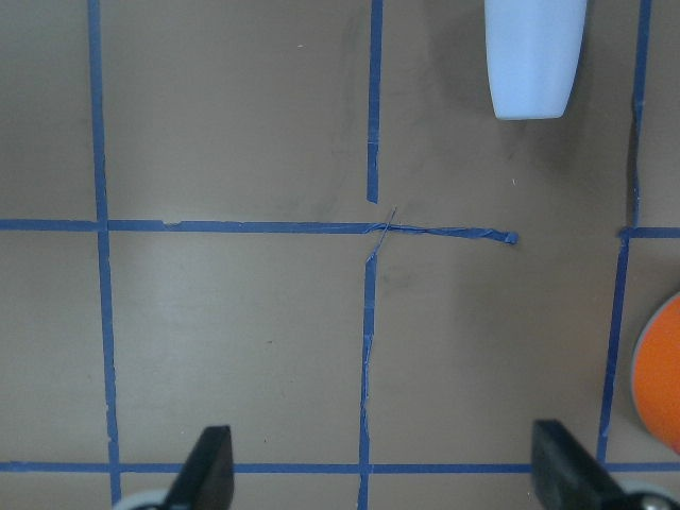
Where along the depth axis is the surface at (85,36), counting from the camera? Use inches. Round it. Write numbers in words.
seventeen inches
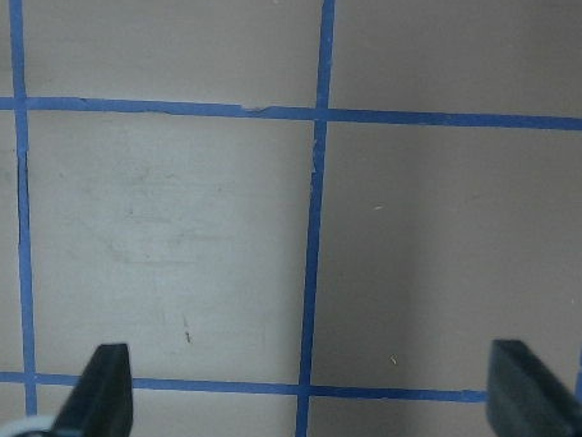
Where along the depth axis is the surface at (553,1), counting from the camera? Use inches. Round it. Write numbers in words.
eighteen inches
